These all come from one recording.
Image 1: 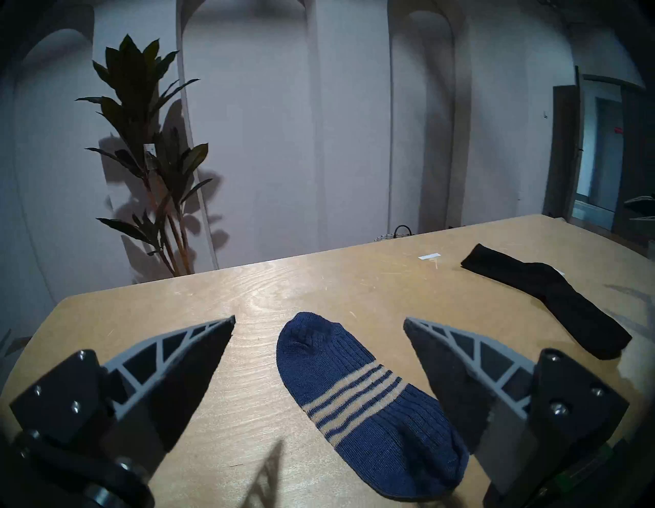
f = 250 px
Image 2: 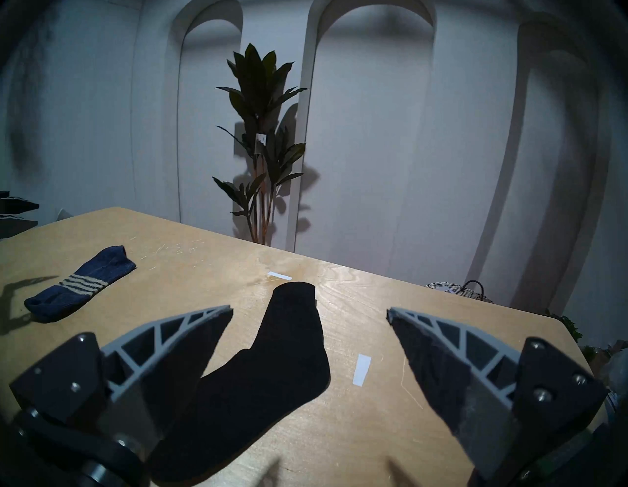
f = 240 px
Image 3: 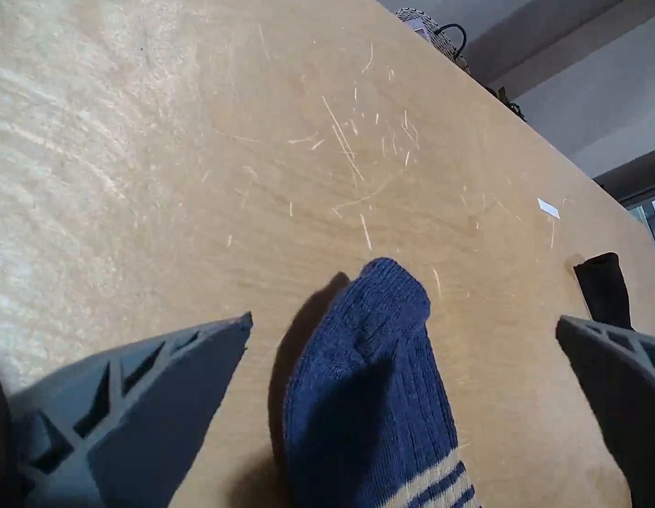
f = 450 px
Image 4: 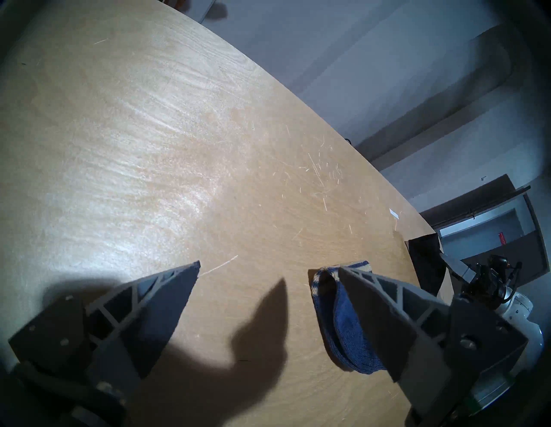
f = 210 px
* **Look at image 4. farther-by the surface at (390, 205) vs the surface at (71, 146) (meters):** 0.33
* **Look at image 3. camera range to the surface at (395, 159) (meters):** 0.24
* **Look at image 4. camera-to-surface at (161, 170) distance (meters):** 0.13
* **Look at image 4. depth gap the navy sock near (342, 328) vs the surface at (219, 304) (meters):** 0.03
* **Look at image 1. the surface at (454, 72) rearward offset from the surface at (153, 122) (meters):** 0.68
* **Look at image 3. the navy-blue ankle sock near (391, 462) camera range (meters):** 0.17
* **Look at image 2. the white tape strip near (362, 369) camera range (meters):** 0.26
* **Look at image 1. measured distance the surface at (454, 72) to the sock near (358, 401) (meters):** 2.58
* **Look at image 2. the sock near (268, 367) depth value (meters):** 0.23
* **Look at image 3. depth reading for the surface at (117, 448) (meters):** 0.07
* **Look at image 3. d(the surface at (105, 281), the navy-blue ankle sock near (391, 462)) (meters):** 0.11
